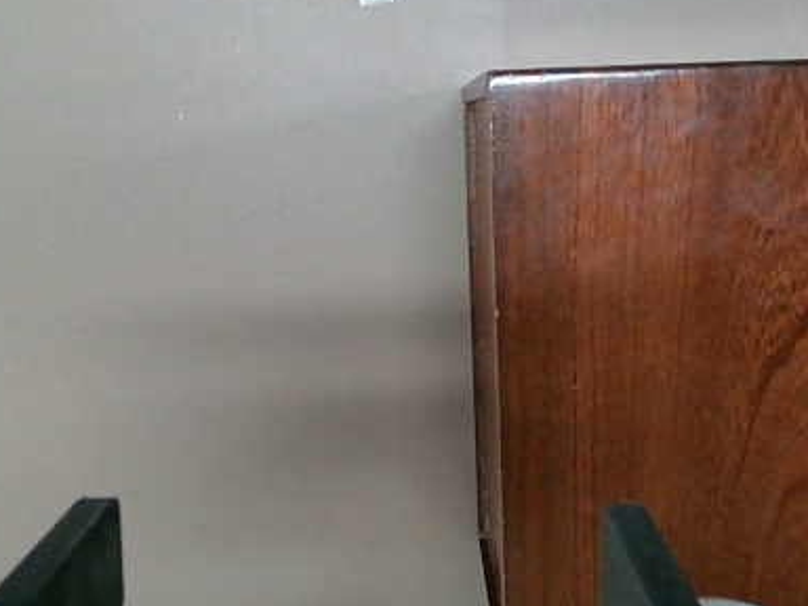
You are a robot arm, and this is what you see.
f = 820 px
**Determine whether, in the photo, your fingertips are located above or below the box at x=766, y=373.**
below

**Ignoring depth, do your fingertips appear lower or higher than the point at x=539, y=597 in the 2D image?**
higher

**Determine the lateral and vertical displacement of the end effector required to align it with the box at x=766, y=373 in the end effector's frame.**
right by 17.9 cm / down by 3.5 cm

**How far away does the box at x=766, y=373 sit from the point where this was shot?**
39.1 cm

